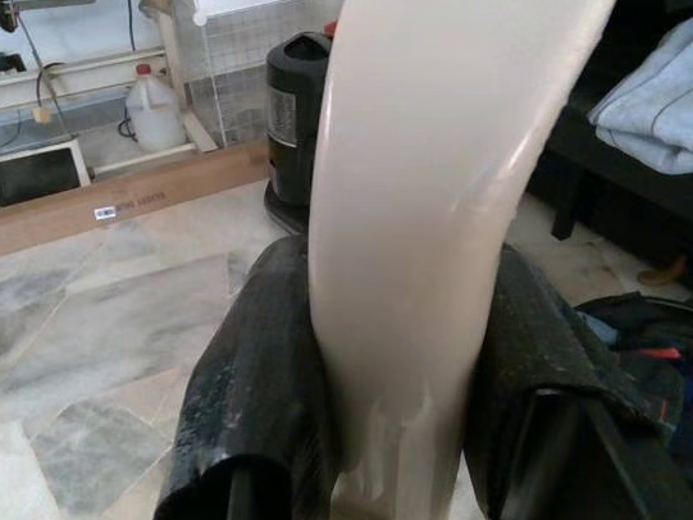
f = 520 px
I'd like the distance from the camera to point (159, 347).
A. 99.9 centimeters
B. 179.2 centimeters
A
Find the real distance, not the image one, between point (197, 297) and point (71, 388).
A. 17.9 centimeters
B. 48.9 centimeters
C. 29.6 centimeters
C
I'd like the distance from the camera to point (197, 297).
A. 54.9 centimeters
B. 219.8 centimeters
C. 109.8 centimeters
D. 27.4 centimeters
C
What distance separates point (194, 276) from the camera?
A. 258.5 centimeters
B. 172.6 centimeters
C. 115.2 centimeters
C
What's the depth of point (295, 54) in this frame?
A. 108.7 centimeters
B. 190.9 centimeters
A
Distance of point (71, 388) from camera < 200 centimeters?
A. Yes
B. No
A
